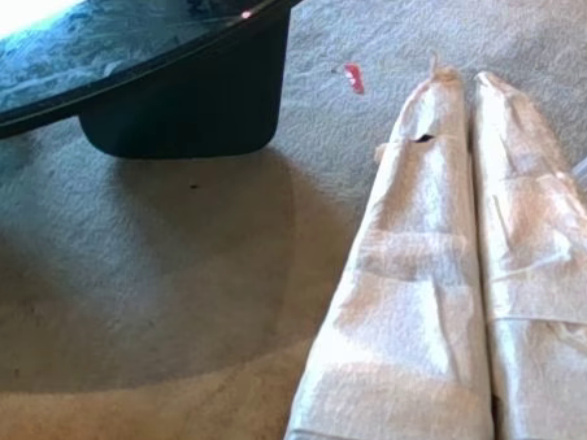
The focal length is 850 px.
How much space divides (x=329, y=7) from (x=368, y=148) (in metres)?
0.352

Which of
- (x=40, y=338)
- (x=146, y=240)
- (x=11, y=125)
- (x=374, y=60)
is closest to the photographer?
(x=11, y=125)

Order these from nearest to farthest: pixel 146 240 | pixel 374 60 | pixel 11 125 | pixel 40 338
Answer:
pixel 11 125, pixel 40 338, pixel 146 240, pixel 374 60

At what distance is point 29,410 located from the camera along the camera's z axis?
903 millimetres

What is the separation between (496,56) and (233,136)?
42.9cm

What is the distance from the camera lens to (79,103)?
0.545 metres

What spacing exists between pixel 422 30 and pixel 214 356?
65.1 cm

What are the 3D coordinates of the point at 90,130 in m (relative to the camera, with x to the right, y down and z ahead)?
(-0.259, -0.117, 1.113)

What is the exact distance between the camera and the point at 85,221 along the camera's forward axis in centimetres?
107.5

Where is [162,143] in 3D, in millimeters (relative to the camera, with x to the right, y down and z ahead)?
(-168, -102, 1124)

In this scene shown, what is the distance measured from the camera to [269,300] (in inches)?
38.42

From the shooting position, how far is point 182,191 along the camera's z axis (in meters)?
1.099

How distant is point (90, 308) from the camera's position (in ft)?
3.234

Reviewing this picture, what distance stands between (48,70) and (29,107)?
0.038 metres

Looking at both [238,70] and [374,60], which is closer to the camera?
[238,70]

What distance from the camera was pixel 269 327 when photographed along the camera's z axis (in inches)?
37.34

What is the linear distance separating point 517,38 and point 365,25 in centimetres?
24.3

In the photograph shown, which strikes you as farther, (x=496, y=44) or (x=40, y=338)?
(x=496, y=44)

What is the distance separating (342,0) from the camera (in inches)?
54.07

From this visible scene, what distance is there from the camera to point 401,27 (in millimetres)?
1316

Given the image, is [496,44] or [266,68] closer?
[266,68]

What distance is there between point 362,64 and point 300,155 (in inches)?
8.60

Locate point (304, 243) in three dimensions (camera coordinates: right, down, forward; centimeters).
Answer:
(1.6, 2.7, 102.8)
